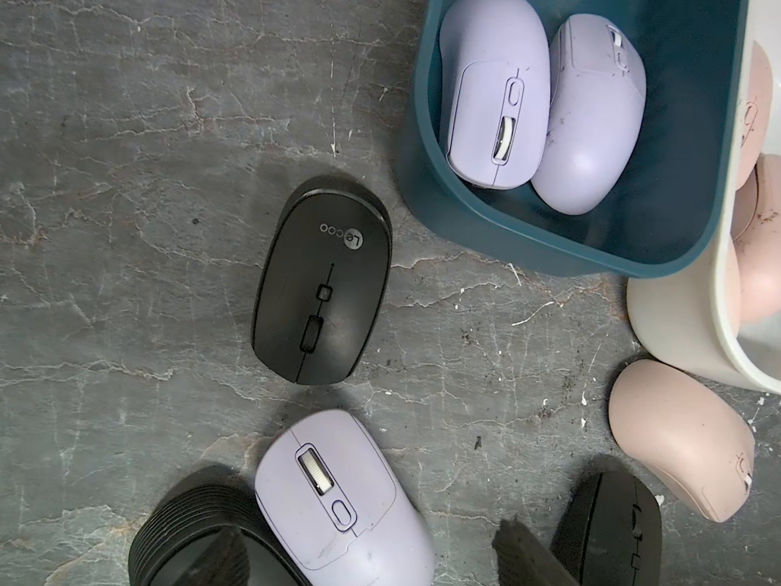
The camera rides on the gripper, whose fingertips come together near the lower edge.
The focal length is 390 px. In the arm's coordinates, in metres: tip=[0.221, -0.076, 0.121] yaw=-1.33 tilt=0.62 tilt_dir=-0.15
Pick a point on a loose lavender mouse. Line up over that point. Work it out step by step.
Loose lavender mouse: pixel (342, 520)
Spot straight below the gripper: (324, 472)
Gap right in the picture ≈ 0.009 m
Gap up in the picture ≈ -0.019 m
Picture right, in the arm's axes = (cos(yaw), sin(yaw)) = (cos(-1.33), sin(-1.33)) = (0.238, -0.971)
Picture up, in the arm's axes = (-sin(yaw), cos(yaw)) = (0.971, 0.238)
Move = gap right × picture right + gap up × picture up = 0.009 × (0.238, -0.971) + (-0.019) × (0.971, 0.238) = (-0.016, -0.013) m
Target = tip + move = (0.221, -0.076) + (-0.016, -0.013) = (0.205, -0.089) m
Distance to move = √((-0.016)² + (-0.013)²) = 0.021 m
Lined up already (within 0.02 m)? 0.021 ≥ 0.02, so no
